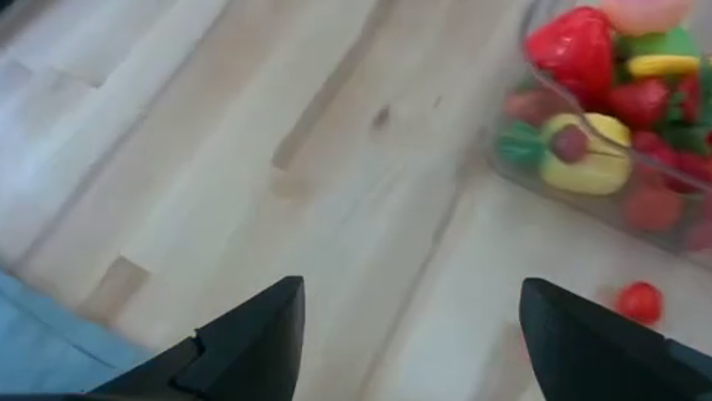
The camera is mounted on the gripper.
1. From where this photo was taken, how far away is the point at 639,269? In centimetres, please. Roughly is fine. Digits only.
29
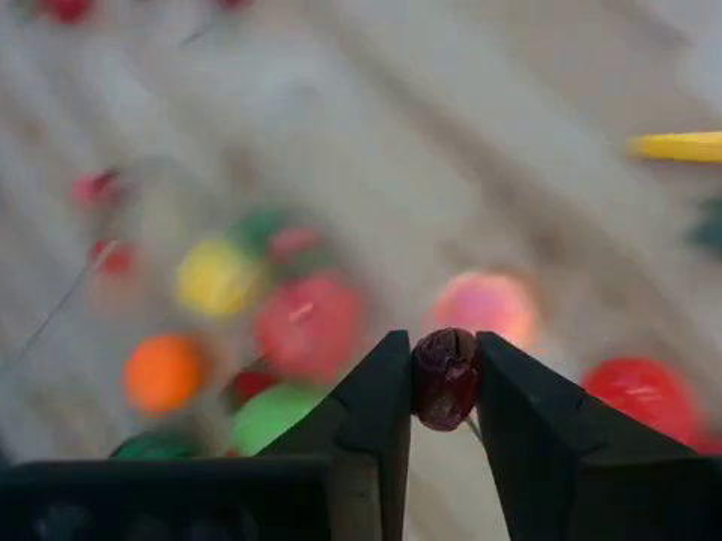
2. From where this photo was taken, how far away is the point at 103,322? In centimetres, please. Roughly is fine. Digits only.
41
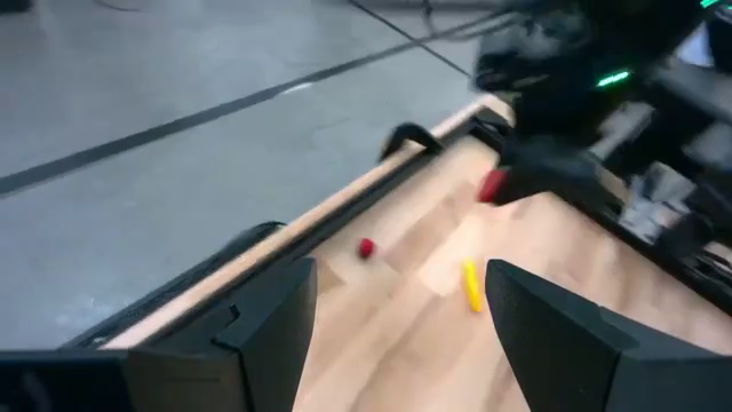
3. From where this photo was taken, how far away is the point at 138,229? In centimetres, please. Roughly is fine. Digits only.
126
